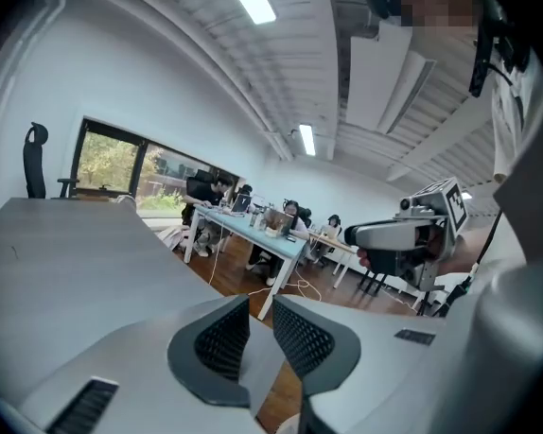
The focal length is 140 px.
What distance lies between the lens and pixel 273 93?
2.21 m

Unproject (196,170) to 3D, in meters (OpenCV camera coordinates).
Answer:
(-1.481, -0.937, 2.540)

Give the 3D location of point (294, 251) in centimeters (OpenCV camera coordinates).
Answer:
(19.7, 28.7, 117.5)

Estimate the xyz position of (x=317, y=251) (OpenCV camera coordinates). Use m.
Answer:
(1.084, 0.795, 3.224)

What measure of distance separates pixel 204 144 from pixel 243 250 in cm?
213.2

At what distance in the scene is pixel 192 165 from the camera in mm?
2406

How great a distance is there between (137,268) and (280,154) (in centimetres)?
434.9

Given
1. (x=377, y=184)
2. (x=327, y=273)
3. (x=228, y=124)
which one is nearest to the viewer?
(x=228, y=124)

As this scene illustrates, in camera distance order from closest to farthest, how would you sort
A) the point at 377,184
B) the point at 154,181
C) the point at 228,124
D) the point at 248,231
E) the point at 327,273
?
the point at 248,231 < the point at 154,181 < the point at 228,124 < the point at 327,273 < the point at 377,184

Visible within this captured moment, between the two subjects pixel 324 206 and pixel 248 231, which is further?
pixel 324 206

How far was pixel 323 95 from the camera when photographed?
1.89 m

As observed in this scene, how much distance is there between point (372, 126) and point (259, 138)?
2.83m

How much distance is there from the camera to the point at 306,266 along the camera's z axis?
9.829ft

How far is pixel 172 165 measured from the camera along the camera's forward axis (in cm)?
203.8

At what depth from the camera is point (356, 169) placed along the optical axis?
3.69 m

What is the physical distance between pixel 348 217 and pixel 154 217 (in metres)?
4.54

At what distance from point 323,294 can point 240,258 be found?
1.46m

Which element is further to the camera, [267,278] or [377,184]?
[377,184]

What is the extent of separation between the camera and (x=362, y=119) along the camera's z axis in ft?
5.62

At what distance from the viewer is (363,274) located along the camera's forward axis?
3.53 m

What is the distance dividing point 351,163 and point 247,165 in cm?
296.6

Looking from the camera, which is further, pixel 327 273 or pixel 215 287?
pixel 327 273

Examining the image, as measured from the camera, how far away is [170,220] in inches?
88.89
